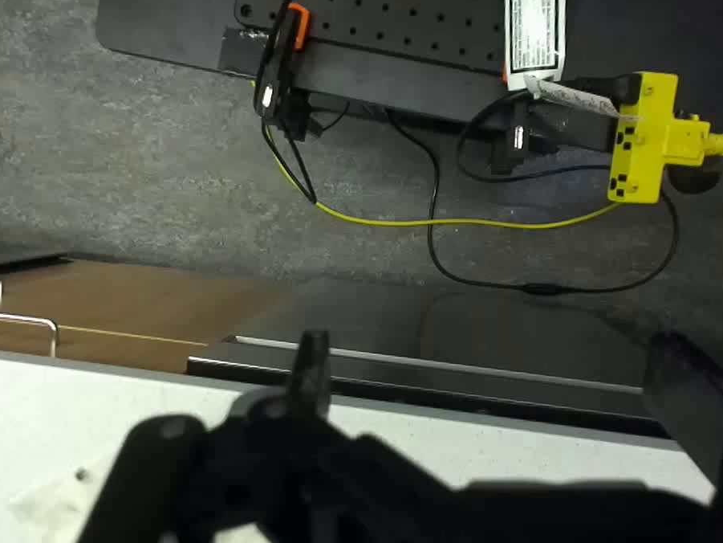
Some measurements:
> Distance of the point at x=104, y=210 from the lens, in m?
About 1.483 metres.
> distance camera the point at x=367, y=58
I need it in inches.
About 21.8 inches.
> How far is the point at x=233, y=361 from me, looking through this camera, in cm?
About 60.7 centimetres.
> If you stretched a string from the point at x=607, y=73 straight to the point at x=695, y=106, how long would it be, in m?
About 0.084 metres.
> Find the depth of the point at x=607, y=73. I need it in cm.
About 53.7 centimetres.
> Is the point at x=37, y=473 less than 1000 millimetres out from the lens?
Yep.
